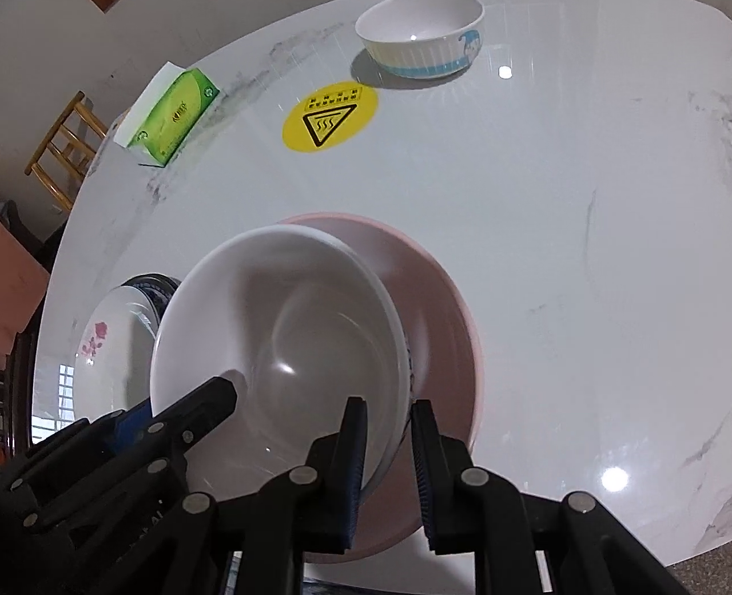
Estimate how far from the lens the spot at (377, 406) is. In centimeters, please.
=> That's 14.9 cm.
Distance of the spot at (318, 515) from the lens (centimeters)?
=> 6.7 cm from the camera.
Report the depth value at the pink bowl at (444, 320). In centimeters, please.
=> Looks like 12.8 cm.
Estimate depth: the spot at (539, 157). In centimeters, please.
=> 21.9 cm.
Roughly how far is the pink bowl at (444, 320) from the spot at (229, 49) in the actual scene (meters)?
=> 0.624 m
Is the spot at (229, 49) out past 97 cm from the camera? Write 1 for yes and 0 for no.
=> 0
